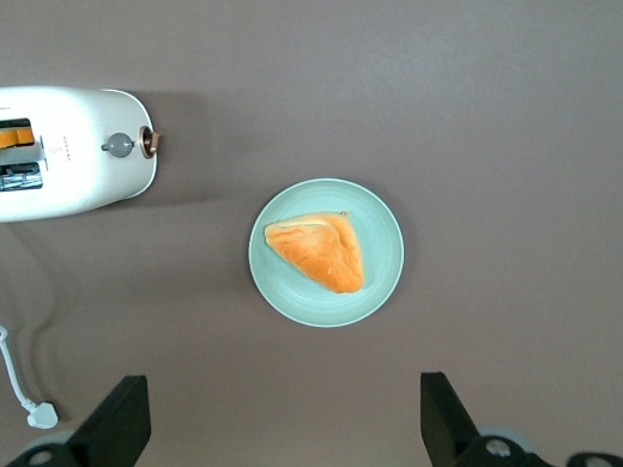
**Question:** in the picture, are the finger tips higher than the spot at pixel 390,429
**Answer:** Yes.

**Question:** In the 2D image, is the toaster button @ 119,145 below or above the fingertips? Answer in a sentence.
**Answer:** In the 2D image, the toaster button @ 119,145 is above the fingertips.

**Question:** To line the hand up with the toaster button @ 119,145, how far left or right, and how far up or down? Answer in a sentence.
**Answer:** 18.7 centimetres left and 8.0 centimetres up should do it.

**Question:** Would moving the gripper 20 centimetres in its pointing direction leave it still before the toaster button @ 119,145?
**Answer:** yes

